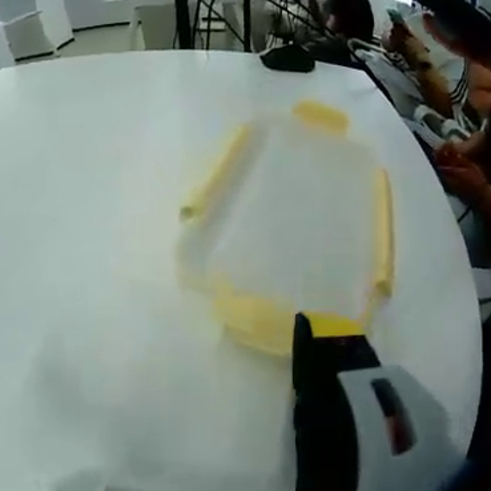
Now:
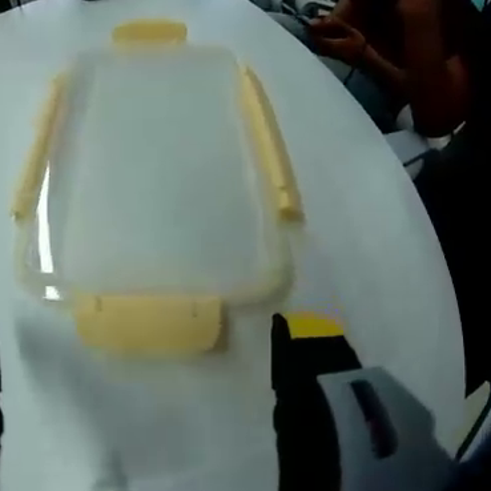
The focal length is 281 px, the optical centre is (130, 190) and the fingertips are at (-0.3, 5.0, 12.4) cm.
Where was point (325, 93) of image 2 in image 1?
[438, 214]
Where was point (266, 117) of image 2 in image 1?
[388, 211]
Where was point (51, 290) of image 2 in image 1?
[197, 281]
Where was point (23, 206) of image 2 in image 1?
[198, 205]
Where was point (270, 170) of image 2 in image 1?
[379, 251]
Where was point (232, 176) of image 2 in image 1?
[351, 246]
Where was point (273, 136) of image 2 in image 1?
[388, 226]
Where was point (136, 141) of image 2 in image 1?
[291, 198]
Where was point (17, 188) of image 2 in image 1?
[196, 191]
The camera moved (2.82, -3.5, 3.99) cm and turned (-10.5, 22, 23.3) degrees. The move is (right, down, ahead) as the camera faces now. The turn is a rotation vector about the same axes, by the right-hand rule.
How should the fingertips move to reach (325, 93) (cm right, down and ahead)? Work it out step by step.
In image 1: (438, 214)
Lens distortion: too large to triangulate
Estimated depth ≈ 18.3 cm
Right of the camera ≈ 16.3 cm
Down from the camera ≈ -8.1 cm
Offset = (right, down, depth) - fingertips = (16.3, -8.1, 18.3) - (-0.3, 5.0, 12.4) = (16.6, -13.1, 5.9) cm
If I closed now, would that point be between the fingertips? no
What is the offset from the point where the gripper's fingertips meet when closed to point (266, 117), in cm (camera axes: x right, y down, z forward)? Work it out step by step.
In image 1: (388, 211)
Lens distortion: too large to triangulate
Estimated depth ≈ 16.5 cm
Right of the camera ≈ 9.0 cm
Down from the camera ≈ -4.8 cm
Offset = (right, down, depth) - fingertips = (9.0, -4.8, 16.5) - (-0.3, 5.0, 12.4) = (9.3, -9.8, 4.1) cm
If I closed now, would that point be between the fingertips? no
